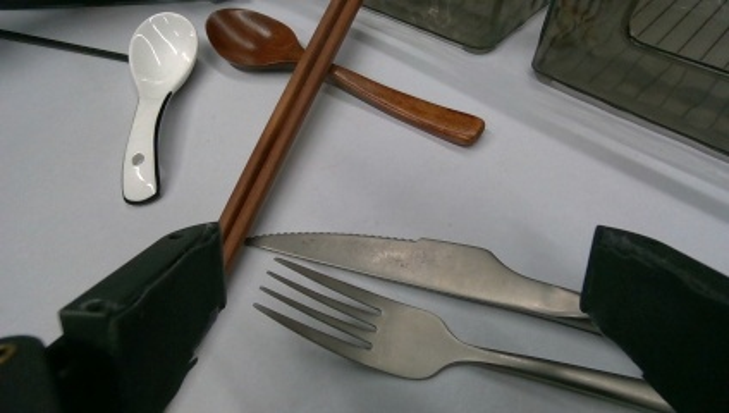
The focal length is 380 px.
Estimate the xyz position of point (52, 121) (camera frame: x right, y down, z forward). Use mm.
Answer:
(-185, -51, 220)

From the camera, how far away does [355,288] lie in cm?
13.4

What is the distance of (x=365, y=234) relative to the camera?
5.81 inches

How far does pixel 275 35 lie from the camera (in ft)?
0.71

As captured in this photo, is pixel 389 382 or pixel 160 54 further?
pixel 160 54

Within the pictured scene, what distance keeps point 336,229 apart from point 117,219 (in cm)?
10.2

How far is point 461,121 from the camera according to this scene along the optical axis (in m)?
0.17

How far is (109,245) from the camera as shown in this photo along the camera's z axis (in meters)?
0.16

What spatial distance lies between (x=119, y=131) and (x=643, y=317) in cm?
24.1

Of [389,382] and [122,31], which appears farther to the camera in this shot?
[122,31]

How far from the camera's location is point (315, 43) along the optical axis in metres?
0.20

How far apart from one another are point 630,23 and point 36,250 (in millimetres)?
264

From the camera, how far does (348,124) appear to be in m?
0.19

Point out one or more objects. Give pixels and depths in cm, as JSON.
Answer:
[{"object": "knife", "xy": [413, 262], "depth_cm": 13.8}]

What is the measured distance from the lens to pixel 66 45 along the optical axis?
0.896 ft

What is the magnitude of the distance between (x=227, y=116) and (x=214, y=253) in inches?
5.67

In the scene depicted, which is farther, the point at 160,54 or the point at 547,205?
the point at 160,54

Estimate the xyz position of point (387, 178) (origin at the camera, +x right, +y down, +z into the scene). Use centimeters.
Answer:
(1.0, -1.2, 16.3)
